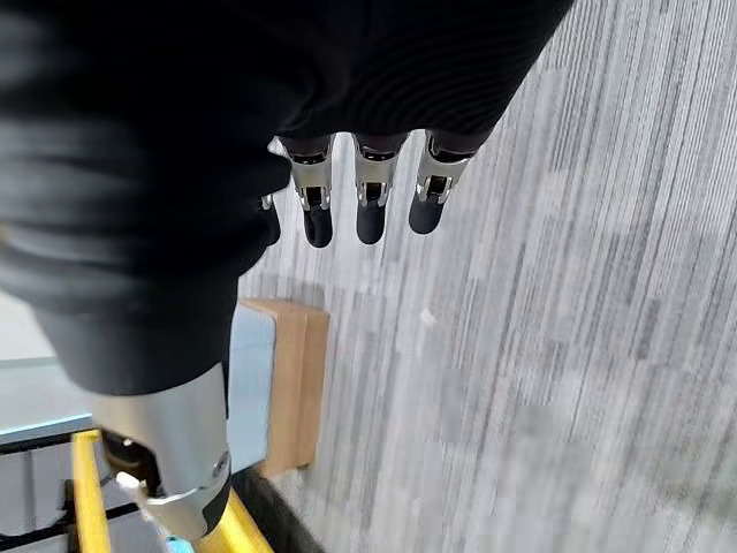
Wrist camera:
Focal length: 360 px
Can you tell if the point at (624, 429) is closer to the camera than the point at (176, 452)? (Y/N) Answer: N.
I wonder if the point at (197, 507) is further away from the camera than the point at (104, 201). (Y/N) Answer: Y.
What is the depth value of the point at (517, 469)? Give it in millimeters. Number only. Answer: 571
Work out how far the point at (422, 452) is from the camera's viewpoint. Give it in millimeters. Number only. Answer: 706
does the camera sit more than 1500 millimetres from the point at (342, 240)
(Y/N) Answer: N.
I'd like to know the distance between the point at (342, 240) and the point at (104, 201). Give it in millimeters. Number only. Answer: 785
